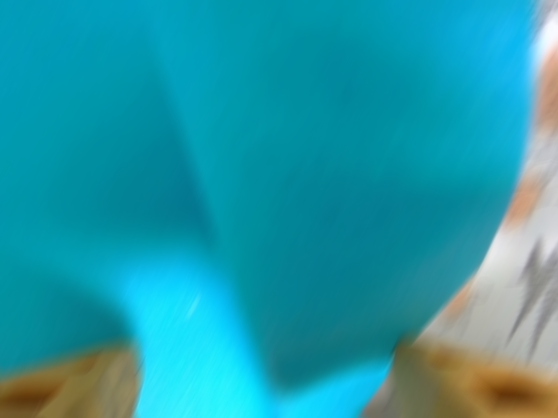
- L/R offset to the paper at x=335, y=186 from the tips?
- right by 0.020 m
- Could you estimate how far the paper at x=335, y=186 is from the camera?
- about 0.102 m
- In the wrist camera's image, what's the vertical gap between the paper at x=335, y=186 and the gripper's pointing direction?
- up by 0.037 m
